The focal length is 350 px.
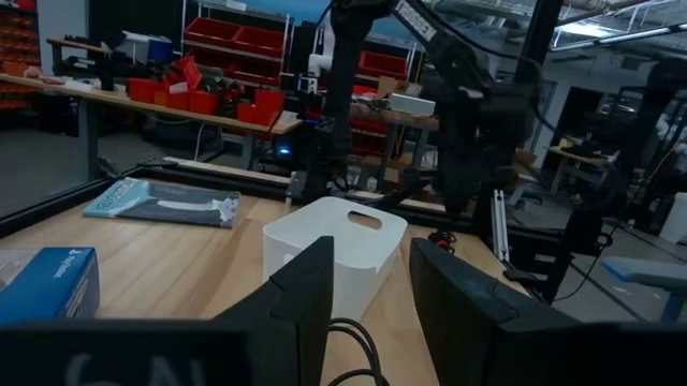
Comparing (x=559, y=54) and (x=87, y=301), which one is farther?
(x=559, y=54)

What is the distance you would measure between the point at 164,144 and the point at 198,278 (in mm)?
3378

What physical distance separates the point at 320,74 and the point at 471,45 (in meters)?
1.713

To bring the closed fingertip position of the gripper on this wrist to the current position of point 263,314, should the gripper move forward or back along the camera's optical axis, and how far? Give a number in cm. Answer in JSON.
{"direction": "back", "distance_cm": 4.9}

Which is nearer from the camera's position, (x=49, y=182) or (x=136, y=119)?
(x=49, y=182)

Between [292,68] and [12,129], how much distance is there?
10.662 ft

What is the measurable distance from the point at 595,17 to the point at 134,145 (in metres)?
5.456

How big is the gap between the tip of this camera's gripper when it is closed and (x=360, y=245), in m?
0.431

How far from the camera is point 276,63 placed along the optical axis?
3.719 m

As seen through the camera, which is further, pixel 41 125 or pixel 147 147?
pixel 41 125

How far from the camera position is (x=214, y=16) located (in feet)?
12.894

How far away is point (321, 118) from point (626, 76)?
5.090m

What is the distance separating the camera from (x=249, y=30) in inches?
148.24

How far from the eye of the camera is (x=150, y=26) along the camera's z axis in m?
4.171

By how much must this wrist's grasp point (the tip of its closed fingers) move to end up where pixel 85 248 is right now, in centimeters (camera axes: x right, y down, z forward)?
(-25.4, 3.0, 21.2)

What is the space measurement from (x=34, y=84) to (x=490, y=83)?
304.3cm

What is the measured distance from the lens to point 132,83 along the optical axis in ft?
7.889

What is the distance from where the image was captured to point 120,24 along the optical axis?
4.206 metres

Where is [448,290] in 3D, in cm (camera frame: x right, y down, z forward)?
(2.3, 2.1, 7.7)

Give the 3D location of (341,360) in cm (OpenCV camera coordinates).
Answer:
(-0.4, 16.1, 33.9)

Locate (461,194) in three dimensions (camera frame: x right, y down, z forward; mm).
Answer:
(181, -3, 547)

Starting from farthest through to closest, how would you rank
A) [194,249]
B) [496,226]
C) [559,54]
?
1. [559,54]
2. [496,226]
3. [194,249]

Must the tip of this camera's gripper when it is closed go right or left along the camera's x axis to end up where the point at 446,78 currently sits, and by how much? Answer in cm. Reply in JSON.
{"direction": "right", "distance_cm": 13.7}

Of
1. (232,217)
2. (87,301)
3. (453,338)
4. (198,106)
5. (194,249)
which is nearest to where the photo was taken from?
(453,338)

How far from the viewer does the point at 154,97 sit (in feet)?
7.941

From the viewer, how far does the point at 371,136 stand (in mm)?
3071

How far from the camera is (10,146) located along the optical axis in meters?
3.377
